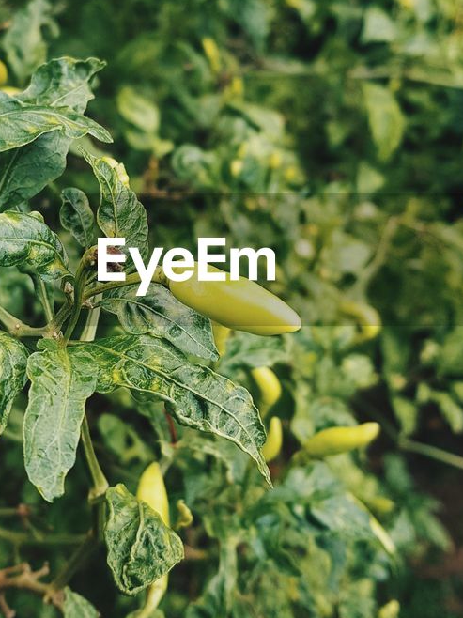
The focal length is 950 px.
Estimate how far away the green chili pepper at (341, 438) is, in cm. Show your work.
Edge pixels: (301, 448), (380, 431)
Actual span ≈ 2.8 cm
Span in the image = √((380 - 301)² + (448 - 431)²) = 81 px
Distance = focal length · actual span / span in the image = 950 · 2.8 / 81 = 32.8 cm
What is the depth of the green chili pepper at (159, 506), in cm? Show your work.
Edge pixels: (150, 464), (159, 603)
Actual span ≈ 4.3 cm
Span in the image = √((159 - 150)² + (603 - 464)²) = 139 px
Distance = focal length · actual span / span in the image = 950 · 4.3 / 139 = 29.4 cm
